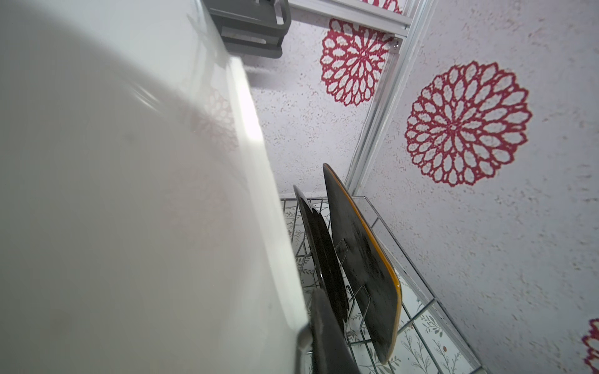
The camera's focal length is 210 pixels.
Measured in 3D, the distance from pixel column 425, row 27 to pixel column 508, row 199 is 14 in.
In this photo, of pixel column 411, row 166 and pixel column 508, row 199, the more distant one is pixel column 411, row 166.
The depth gap between pixel column 380, row 354 and the farther pixel column 425, row 27 is 6 in.
Between pixel column 377, row 37 and pixel column 534, row 80, the one lying at greater depth is pixel column 377, row 37.
In this image, the depth of pixel column 337, row 42 is roughly 17 in.
The vector from pixel column 380, row 354 to pixel column 377, row 37 has a length of 21 in.
